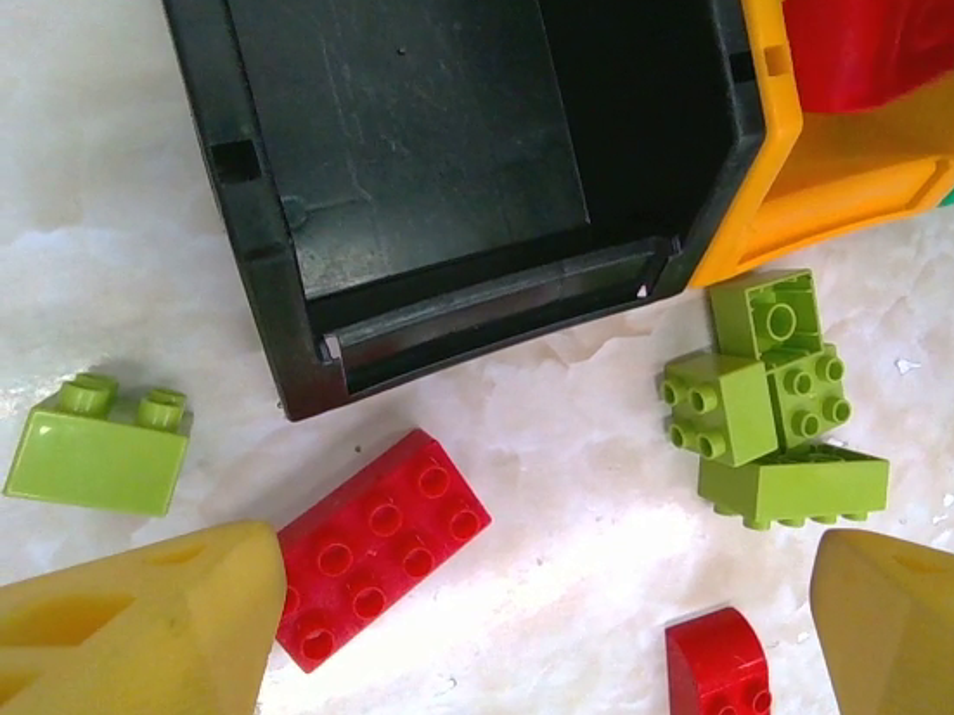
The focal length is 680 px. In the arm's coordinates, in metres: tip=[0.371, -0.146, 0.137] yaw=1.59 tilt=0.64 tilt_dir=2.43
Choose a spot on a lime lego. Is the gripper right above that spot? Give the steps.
Lime lego: pixel (97, 445)
Going straight down, the gripper lands at: (365, 428)
Offset right in the image ≈ -0.065 m
Offset up in the image ≈ 0.004 m
Image right, in the arm's axes = (cos(yaw), sin(yaw)) = (cos(1.59), sin(1.59)) = (-0.019, 1.000)
Image up, in the arm's axes = (-sin(yaw), cos(yaw)) = (-1.000, -0.019)
Move = offset right · image right + offset up · image up = -0.065 · (-0.019, 1.000) + 0.004 · (-1.000, -0.019) = (-0.003, -0.065) m
New position = tip + move = (0.371, -0.146) + (-0.003, -0.065) = (0.368, -0.211) m
Length of the move = √((-0.003)² + (-0.065)²) = 0.065 m
Lined up (within 0.02 m)? 0.065 ≥ 0.02, so no
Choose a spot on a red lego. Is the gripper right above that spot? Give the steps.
Red lego: pixel (373, 549)
Going straight down, the gripper lands at: (365, 428)
Offset right in the image ≈ -0.002 m
Offset up in the image ≈ -0.031 m
Image right, in the arm's axes = (cos(yaw), sin(yaw)) = (cos(1.59), sin(1.59)) = (-0.019, 1.000)
Image up, in the arm's axes = (-sin(yaw), cos(yaw)) = (-1.000, -0.019)
Move = offset right · image right + offset up · image up = -0.002 · (-0.019, 1.000) + (-0.031) · (-1.000, -0.019) = (0.031, -0.001) m
New position = tip + move = (0.371, -0.146) + (0.031, -0.001) = (0.402, -0.147) m
Length of the move = √(0.031² + (-0.001)²) = 0.031 m
Lined up (within 0.02 m)? 0.031 ≥ 0.02, so no
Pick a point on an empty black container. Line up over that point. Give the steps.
Empty black container: pixel (262, 222)
Going straight down, the gripper lands at: (365, 428)
Offset right in the image ≈ -0.034 m
Offset up in the image ≈ 0.049 m
Image right, in the arm's axes = (cos(yaw), sin(yaw)) = (cos(1.59), sin(1.59)) = (-0.019, 1.000)
Image up, in the arm's axes = (-sin(yaw), cos(yaw)) = (-1.000, -0.019)
Move = offset right · image right + offset up · image up = -0.034 · (-0.019, 1.000) + 0.049 · (-1.000, -0.019) = (-0.048, -0.035) m
New position = tip + move = (0.371, -0.146) + (-0.048, -0.035) = (0.323, -0.181) m
Length of the move = √((-0.048)² + (-0.035)²) = 0.059 m
Lined up to begin with (within 0.02 m)? 0.059 ≥ 0.02, so no
